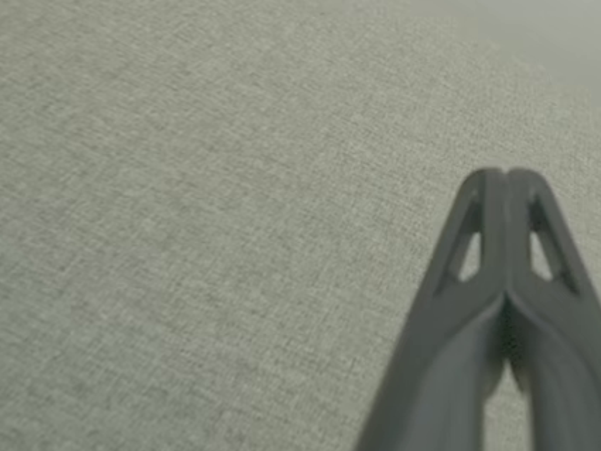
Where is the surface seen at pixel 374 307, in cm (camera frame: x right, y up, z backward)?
(2.4, -2.7, -23.7)

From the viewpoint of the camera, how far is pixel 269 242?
247 mm

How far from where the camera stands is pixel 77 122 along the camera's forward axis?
0.267 meters

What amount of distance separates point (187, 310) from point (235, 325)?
0.014 m

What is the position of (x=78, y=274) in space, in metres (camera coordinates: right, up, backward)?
(-0.060, -0.013, -0.226)

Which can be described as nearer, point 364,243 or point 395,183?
point 364,243

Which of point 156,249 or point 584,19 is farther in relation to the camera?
point 584,19

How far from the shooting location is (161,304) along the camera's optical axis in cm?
22.4

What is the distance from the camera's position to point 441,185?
28.7cm

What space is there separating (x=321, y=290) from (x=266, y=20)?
165mm

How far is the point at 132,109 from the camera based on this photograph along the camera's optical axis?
277 millimetres

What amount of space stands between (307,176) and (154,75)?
0.074 metres

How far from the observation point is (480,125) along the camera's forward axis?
0.330 m

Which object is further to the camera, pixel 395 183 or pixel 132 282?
pixel 395 183

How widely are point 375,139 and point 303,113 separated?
31 millimetres

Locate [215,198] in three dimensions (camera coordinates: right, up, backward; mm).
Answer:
(-27, 10, -255)

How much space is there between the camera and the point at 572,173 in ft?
1.045

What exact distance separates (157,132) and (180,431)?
0.373ft

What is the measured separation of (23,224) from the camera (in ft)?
0.766

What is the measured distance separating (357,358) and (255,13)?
197 mm

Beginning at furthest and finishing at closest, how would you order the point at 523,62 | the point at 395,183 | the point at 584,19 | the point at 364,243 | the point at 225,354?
the point at 584,19 → the point at 523,62 → the point at 395,183 → the point at 364,243 → the point at 225,354

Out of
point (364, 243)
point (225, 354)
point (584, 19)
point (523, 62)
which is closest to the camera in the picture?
point (225, 354)

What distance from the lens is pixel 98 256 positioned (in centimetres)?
23.1
